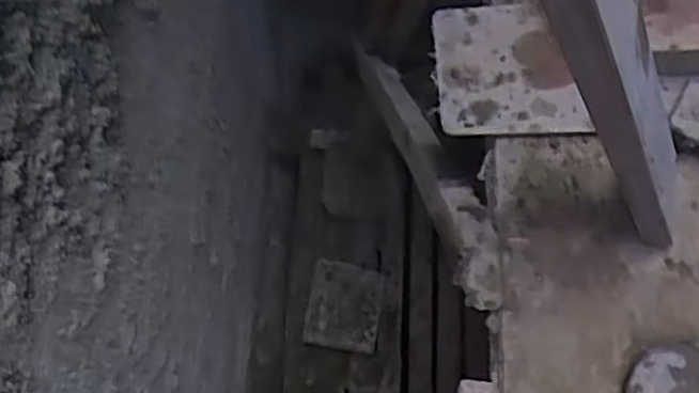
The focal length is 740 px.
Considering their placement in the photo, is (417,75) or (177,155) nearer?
(177,155)

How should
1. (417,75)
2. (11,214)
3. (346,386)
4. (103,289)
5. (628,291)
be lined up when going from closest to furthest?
(11,214) < (628,291) < (103,289) < (417,75) < (346,386)

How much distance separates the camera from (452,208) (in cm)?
73.0

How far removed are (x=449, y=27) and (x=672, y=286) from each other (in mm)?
320

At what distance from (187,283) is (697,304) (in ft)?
2.693

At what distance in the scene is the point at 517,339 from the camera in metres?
0.653

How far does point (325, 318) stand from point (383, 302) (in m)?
0.158

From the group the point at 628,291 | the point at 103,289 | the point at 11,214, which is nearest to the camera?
the point at 11,214

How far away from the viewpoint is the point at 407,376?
197.3cm

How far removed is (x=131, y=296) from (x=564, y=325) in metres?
0.563

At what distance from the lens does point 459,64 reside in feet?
2.342

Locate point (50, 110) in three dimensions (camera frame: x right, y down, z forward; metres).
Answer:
(-0.263, -0.076, 0.649)

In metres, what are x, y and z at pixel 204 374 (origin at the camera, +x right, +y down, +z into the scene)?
(-0.274, 0.337, 1.397)

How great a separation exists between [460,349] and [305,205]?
1.925ft

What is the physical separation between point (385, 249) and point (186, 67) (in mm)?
1032

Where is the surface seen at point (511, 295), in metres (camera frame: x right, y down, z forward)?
(0.145, 0.088, 0.658)

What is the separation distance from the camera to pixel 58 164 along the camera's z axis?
2.231 feet

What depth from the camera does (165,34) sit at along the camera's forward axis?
0.996 metres

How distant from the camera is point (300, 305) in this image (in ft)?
6.765

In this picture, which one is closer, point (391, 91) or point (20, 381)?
point (20, 381)

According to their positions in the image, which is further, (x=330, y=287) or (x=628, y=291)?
(x=330, y=287)

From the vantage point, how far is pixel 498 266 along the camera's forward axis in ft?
2.160

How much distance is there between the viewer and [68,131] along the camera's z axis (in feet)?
2.248
